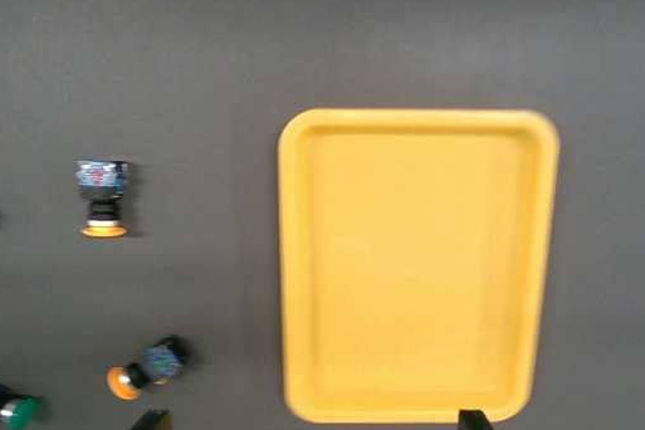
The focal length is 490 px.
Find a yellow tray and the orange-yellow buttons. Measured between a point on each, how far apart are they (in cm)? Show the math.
Yellow tray: at (416, 260), depth ≈ 52.2 cm
Orange-yellow buttons: at (99, 195), depth ≈ 47.7 cm
Offset in the image plane ≈ 32.5 cm
Depth offset = 52.2 - 47.7 = 4.5 cm
Total distance = sqrt(offset in the image plane^2 + depth offset^2) = sqrt(32.5^2 + 4.5^2) = 32.8 cm
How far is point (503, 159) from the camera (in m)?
0.495
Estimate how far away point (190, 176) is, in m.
0.501
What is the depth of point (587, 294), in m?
0.535
